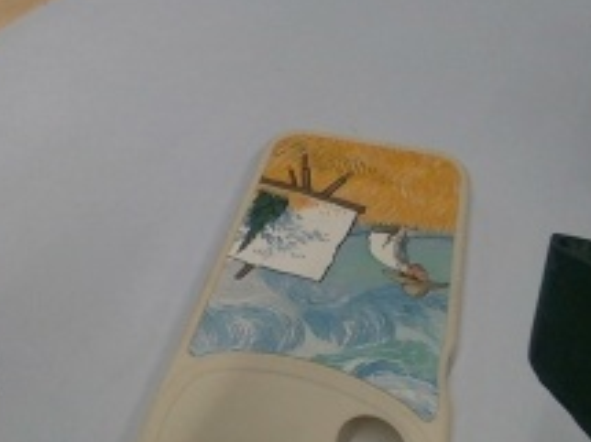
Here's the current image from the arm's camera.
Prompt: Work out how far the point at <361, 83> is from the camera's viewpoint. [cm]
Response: 29.8 centimeters

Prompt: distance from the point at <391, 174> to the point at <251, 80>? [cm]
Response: 9.8 centimeters

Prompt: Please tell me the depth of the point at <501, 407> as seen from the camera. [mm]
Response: 187 millimeters

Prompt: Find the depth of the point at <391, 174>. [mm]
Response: 238 millimeters

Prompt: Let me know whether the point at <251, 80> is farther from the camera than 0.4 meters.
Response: nope

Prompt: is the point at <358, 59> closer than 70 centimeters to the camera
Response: yep

